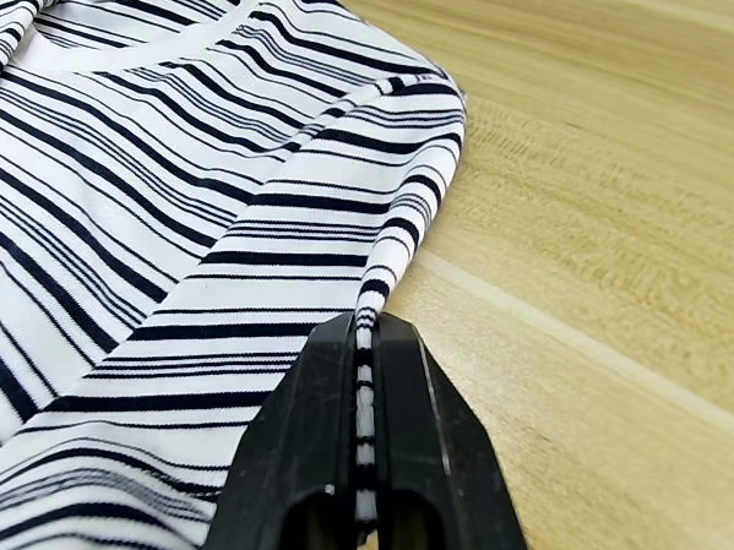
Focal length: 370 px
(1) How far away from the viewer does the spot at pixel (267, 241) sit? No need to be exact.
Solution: 0.12m
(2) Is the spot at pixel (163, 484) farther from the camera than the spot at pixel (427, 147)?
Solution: No
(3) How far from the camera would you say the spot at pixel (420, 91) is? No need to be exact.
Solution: 0.14m
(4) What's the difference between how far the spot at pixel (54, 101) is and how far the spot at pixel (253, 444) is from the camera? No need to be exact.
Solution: 0.11m
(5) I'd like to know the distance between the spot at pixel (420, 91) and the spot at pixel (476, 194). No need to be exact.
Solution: 0.05m
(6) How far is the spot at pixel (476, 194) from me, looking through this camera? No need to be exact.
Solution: 0.13m
